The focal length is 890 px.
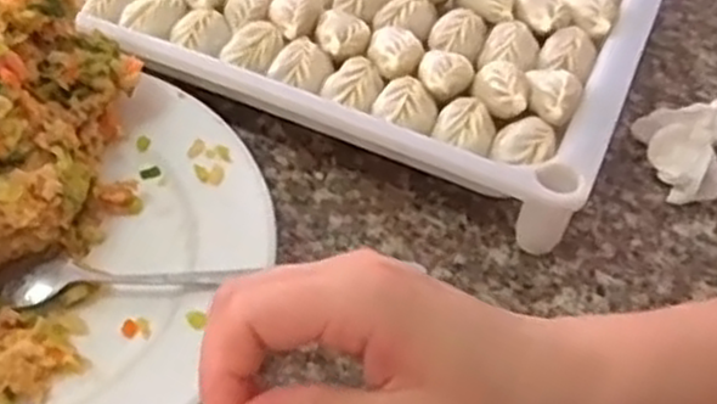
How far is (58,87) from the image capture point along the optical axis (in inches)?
15.96

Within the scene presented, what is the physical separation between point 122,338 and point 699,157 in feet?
0.952

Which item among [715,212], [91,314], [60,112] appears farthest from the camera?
[715,212]

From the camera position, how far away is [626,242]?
434 millimetres

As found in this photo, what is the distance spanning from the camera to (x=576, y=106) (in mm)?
429

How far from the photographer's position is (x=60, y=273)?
0.367m

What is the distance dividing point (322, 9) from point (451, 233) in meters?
0.141

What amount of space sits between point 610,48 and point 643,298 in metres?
0.135

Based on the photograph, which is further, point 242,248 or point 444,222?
point 444,222

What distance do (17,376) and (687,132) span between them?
335 millimetres

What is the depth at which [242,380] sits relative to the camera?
0.858 feet

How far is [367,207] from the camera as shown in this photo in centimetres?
43.6

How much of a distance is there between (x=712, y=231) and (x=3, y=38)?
1.129ft

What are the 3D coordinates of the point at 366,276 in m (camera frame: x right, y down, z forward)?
(0.002, 0.021, 0.259)

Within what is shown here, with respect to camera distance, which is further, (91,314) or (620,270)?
(620,270)

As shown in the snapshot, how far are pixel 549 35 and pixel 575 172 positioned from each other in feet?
0.357

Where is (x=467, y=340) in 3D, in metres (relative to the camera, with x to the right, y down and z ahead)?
(0.030, 0.039, 0.258)

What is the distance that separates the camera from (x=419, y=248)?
42.2 cm

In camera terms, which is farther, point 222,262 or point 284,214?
point 284,214

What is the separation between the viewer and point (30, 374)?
13.25 inches

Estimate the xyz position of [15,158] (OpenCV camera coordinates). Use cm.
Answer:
(-14.7, -1.8, 36.9)

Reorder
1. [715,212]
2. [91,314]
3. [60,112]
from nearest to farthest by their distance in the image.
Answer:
[91,314] → [60,112] → [715,212]

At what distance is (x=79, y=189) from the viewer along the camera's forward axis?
386 mm
